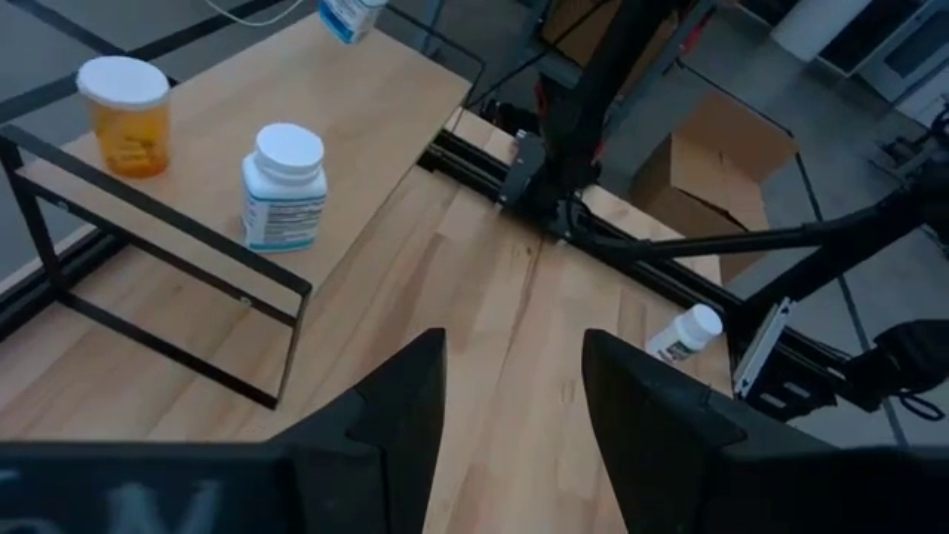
How broad is the white bottle at (285, 177)? Round it. Don't use digits.
Two inches

Actual length of the white bottle at (285, 177), please. Round it. Don't use digits.
Three inches

Along the viewing direction, how far away is the round white cap at (123, 82)? Round it. Don't use digits.
Twelve inches

